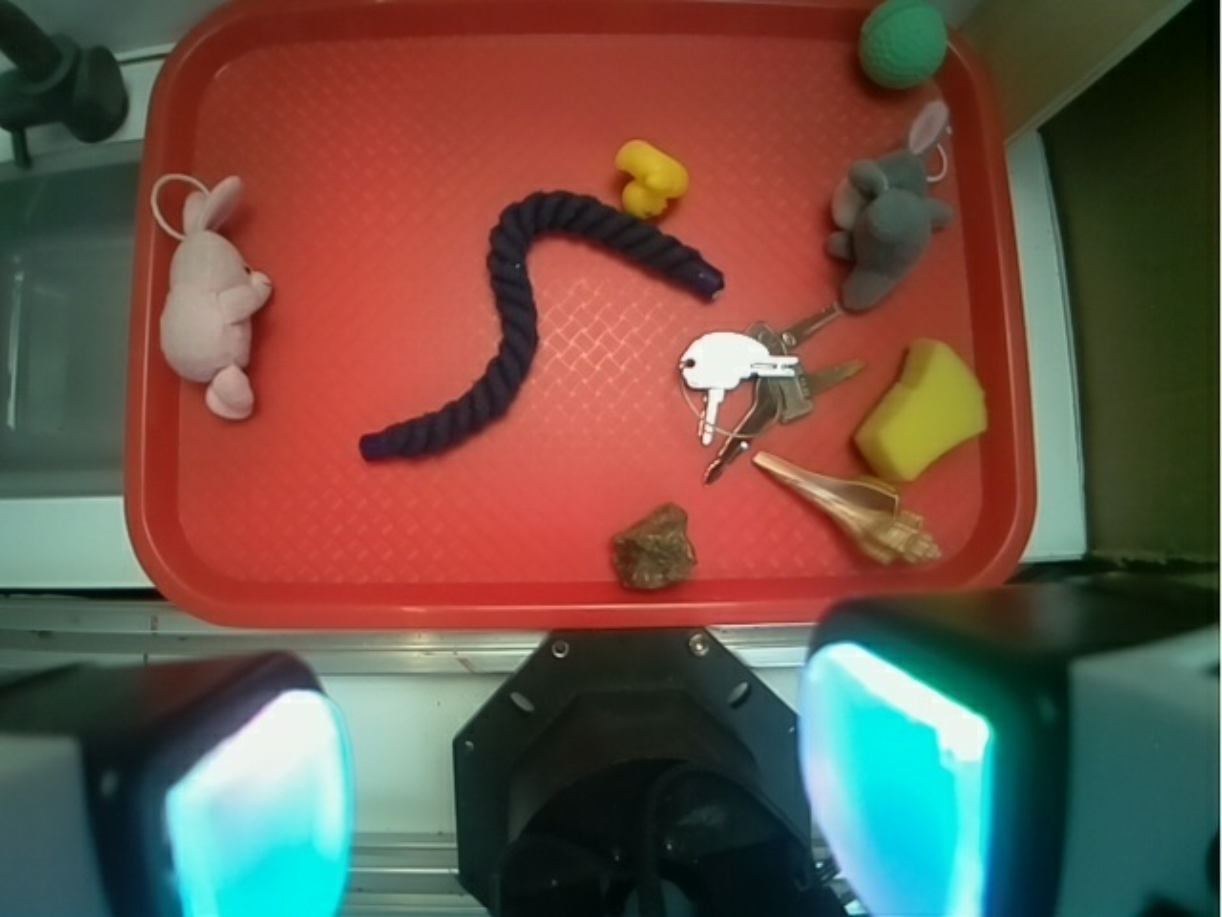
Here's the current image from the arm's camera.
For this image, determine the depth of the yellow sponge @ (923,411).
approx. 26.8 centimetres
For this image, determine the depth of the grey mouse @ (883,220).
approx. 25.1 centimetres
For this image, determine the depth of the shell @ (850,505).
approx. 27.5 centimetres
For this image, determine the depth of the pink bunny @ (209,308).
approx. 26.2 centimetres
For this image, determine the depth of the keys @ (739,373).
approx. 28.1 centimetres
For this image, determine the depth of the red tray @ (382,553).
approx. 27.9 centimetres
